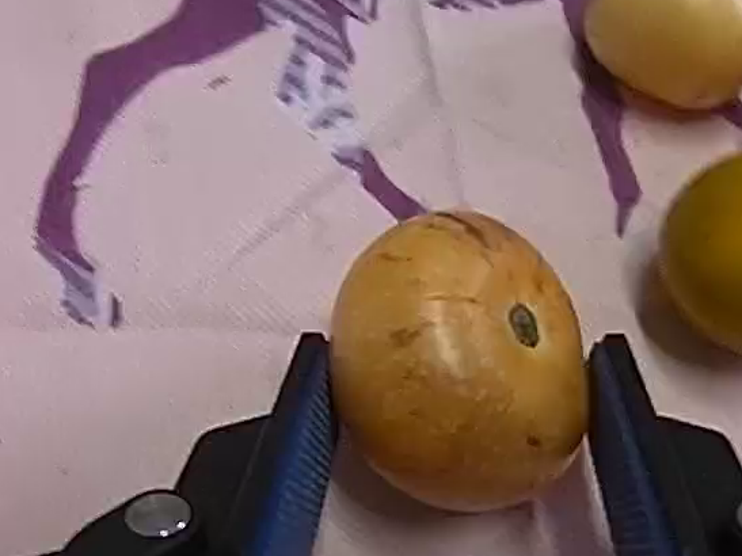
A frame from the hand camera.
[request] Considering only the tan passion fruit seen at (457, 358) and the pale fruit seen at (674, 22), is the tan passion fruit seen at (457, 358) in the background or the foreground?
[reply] the foreground
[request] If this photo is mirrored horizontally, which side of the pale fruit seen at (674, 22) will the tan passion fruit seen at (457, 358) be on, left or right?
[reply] right
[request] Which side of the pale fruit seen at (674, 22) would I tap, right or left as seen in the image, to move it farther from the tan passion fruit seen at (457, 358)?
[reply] left
